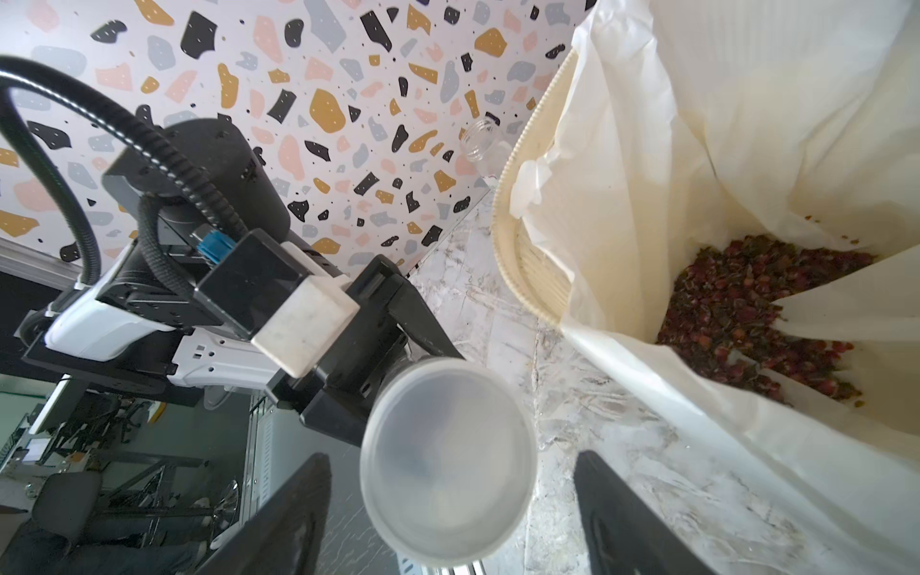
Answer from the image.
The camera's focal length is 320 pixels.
| fingertip distance (the ribbed cream bin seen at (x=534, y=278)) | 9.3 centimeters |
